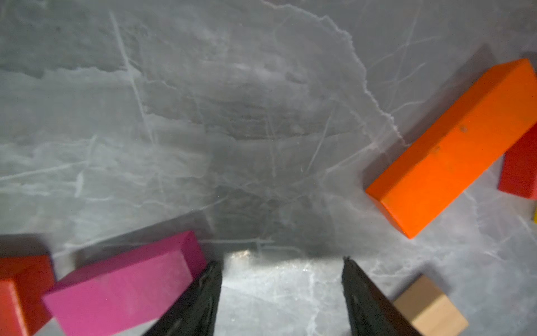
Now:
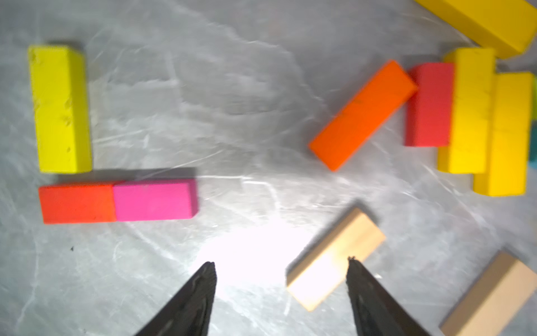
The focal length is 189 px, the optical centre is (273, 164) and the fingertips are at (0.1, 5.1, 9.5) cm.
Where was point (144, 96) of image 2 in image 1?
[69, 99]
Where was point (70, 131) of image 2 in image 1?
out of view
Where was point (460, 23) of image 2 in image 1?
out of view
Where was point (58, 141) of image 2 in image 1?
out of view
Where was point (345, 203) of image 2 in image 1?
[409, 270]
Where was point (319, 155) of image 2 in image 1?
[391, 215]
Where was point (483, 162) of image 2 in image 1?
out of view
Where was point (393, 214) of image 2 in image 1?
[469, 280]
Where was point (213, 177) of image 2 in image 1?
[210, 242]
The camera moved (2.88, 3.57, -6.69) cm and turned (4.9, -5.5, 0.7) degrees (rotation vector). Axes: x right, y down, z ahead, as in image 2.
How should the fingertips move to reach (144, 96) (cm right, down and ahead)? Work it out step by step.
Same point in image 1: (69, 99)
Lens distortion: small
Without the rotation = (69, 99) rotated by (-4.9, 5.5, -0.7) degrees = (108, 124)
Shift in x = 108 - 144 = -36 px
Pixels from centre = 108 - 273 = -165 px
Depth = (focal length · move right - pixels from centre · move ahead) / shift = (189 · 2.88 - (-165) · (-6.69)) / (-36) = (544.32 - 1103.85) / (-36) = -559.53 / (-36) = 15.5 cm
Right of the camera ≈ -10.7 cm
Down from the camera ≈ -5.2 cm
From the fingertips = (right, down, depth) - fingertips = (-10.7, -5.2, 15.5) - (0.1, 5.1, 9.5) = (-10.8, -10.3, 6.0) cm
Would the fingertips close on that exact spot? no
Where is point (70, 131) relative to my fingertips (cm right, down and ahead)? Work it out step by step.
Same point in image 1: out of view, so can't triangulate
Depth ≈ 14.5 cm
Right of the camera ≈ -15.7 cm
Down from the camera ≈ -2.4 cm
From the fingertips = (right, down, depth) - fingertips = (-15.7, -2.4, 14.5) - (0.1, 5.1, 9.5) = (-15.8, -7.5, 5.0) cm
Would the fingertips close on that exact spot? no
